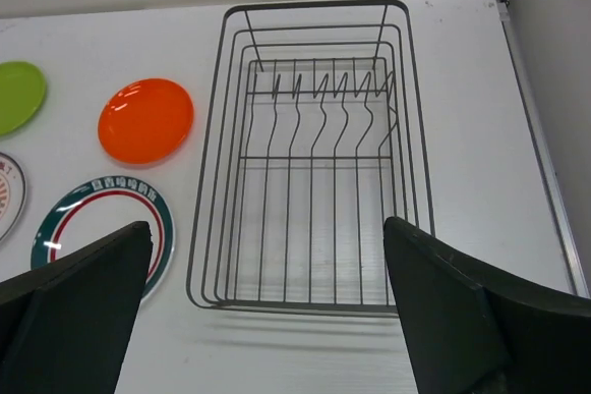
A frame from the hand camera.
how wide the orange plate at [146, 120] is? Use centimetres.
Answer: Around 14.8 centimetres across.
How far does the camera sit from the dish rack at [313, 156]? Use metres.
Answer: Roughly 0.572 metres.
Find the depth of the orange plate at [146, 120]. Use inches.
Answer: 24.5 inches.
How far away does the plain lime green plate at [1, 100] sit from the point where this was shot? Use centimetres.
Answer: Close to 67.4 centimetres.
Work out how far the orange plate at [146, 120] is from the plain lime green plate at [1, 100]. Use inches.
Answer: About 10.8 inches.
